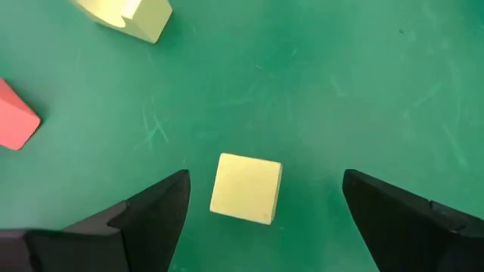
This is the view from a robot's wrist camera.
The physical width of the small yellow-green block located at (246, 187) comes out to 3.3 centimetres.
